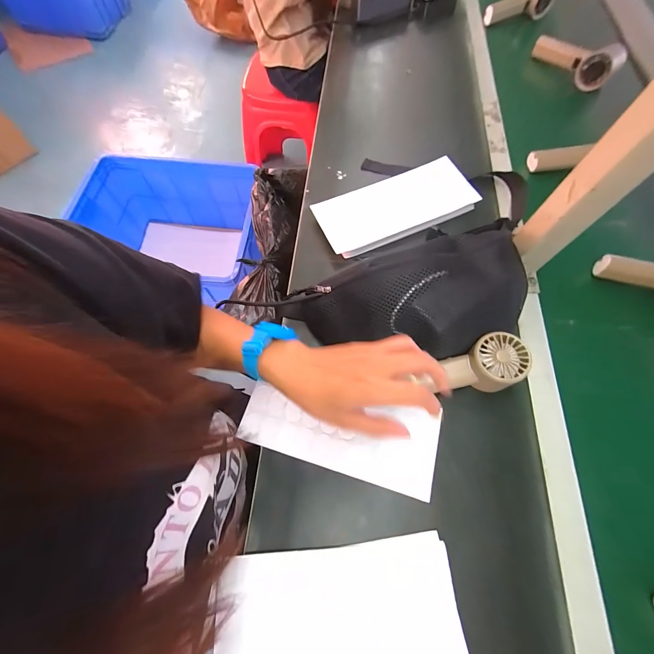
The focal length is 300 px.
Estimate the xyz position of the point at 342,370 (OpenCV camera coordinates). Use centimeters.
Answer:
(1.3, 3.7, 25.0)

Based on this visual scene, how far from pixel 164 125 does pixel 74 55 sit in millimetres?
893

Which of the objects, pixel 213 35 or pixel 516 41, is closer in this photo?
pixel 516 41

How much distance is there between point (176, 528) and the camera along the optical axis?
0.22 metres

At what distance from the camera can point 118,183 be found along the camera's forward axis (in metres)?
1.11

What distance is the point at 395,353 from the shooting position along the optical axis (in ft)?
0.85

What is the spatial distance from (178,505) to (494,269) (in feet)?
1.27

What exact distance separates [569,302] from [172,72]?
2.29m

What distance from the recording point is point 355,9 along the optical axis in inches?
26.32

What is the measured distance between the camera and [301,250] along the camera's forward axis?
1.505 ft

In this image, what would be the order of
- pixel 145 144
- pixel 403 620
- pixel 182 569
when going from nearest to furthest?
1. pixel 182 569
2. pixel 403 620
3. pixel 145 144

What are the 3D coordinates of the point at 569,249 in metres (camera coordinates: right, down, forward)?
(0.348, -0.112, 0.427)

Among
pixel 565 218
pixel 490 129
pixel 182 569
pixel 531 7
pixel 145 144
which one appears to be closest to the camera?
pixel 182 569

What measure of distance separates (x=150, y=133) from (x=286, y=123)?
960mm

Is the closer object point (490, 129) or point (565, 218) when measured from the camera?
point (565, 218)

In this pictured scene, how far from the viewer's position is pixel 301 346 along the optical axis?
0.28 m

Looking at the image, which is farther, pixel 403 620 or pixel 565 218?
pixel 565 218

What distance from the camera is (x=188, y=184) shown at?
111.7cm

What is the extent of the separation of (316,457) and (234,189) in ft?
3.54

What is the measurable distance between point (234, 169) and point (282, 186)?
1.493ft

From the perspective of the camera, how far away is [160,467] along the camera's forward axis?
0.696 feet

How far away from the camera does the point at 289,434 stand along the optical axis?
34.1 centimetres

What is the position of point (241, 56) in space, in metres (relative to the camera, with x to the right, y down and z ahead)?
(-0.504, -1.602, 1.765)
